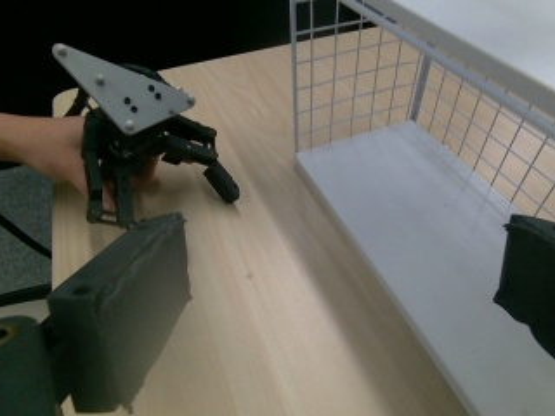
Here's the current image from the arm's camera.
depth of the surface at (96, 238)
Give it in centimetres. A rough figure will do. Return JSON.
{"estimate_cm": 36}
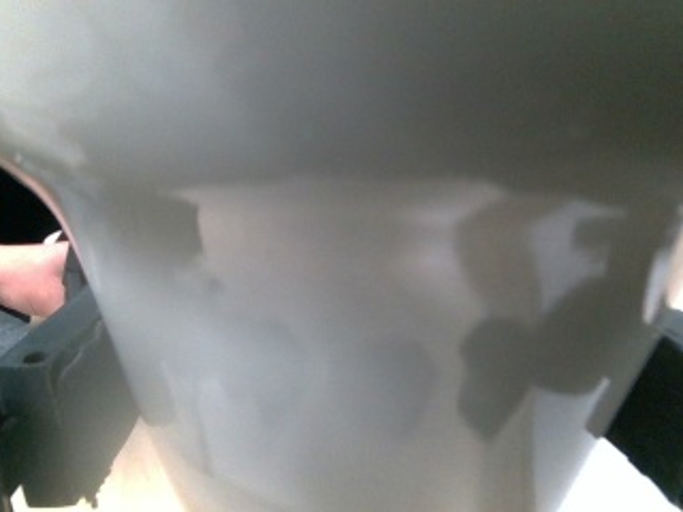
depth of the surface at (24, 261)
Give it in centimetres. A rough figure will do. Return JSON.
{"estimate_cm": 32}
